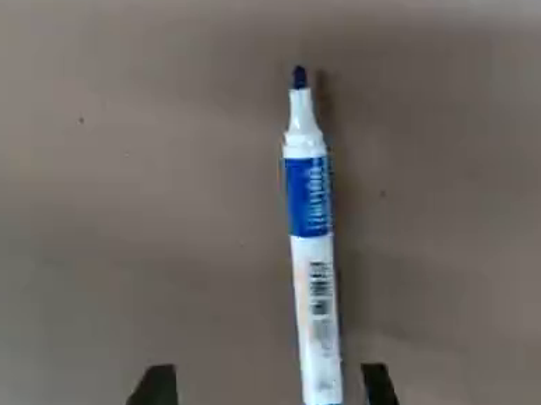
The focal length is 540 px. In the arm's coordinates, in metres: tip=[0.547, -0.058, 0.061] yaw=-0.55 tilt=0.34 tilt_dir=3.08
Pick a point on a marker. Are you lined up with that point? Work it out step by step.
Marker: pixel (309, 249)
Spot straight below the gripper: (315, 311)
Gap right in the image: about -0.002 m
Gap up in the image: about 0.025 m
Image right, in the arm's axes = (cos(yaw), sin(yaw)) = (cos(-0.55), sin(-0.55)) = (0.853, -0.523)
Image up, in the arm's axes = (-sin(yaw), cos(yaw)) = (0.523, 0.853)
Move = gap right * image right + gap up * image up = -0.002 * (0.853, -0.523) + 0.025 * (0.523, 0.853) = (0.011, 0.022) m
Target = tip + move = (0.547, -0.058) + (0.011, 0.022) = (0.558, -0.036) m
Distance to move = sqrt(0.011^2 + 0.022^2) = 0.025 m
Lined up (within 0.02 m)? 0.025 >= 0.02, so no
